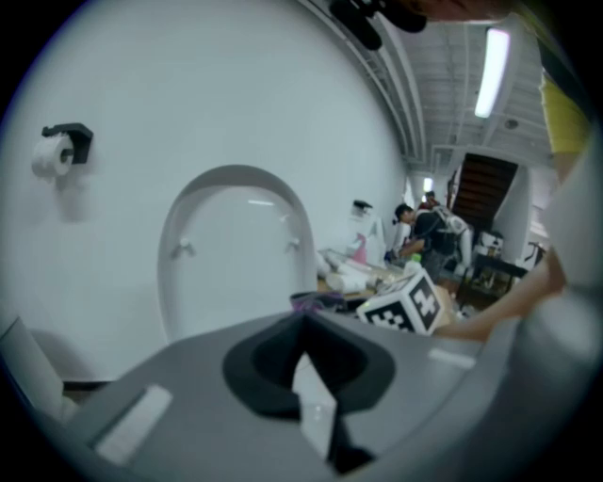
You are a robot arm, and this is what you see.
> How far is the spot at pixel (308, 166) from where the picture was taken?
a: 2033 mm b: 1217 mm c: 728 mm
c
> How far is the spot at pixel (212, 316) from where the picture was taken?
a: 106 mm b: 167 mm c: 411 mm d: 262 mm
d
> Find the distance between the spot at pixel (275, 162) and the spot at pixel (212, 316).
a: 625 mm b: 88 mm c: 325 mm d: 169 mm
a
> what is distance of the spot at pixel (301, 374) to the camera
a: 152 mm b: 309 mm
b
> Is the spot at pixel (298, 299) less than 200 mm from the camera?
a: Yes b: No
b
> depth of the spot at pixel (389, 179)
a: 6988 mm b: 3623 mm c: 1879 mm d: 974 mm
c
